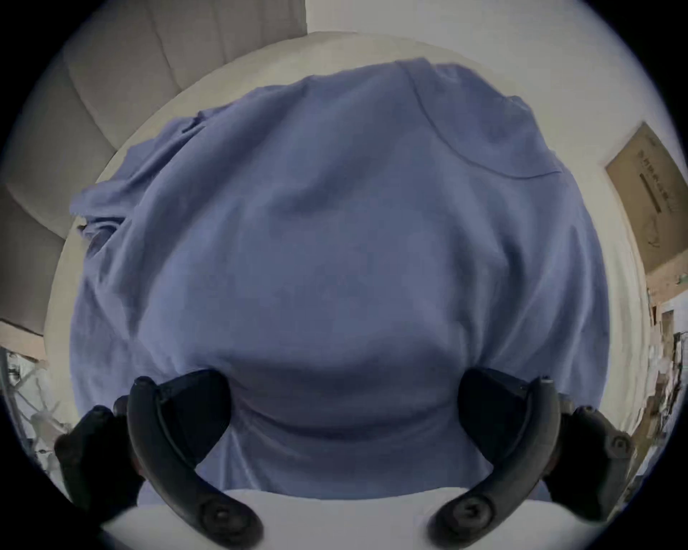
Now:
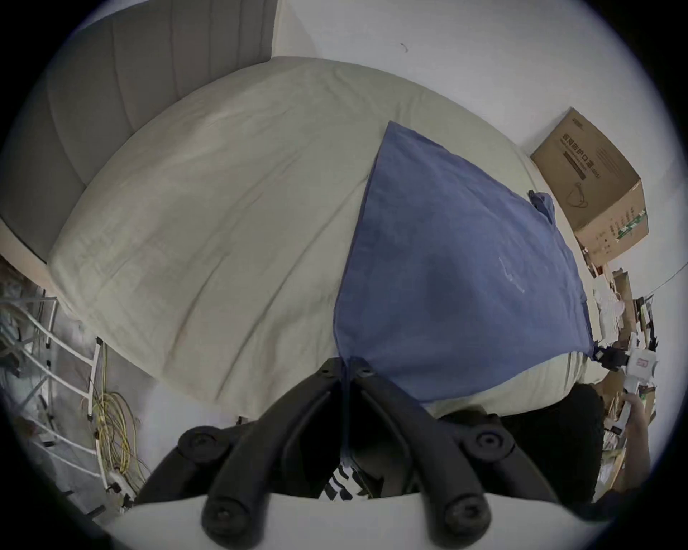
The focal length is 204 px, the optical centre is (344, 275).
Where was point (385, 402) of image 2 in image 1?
on the gripper
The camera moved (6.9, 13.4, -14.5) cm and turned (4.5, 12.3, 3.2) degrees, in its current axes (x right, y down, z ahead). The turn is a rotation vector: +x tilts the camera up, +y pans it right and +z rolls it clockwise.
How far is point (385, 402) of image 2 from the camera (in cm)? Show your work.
Same point in image 1: it moves with the camera, so can't triangulate
Depth ≈ 6.6 cm
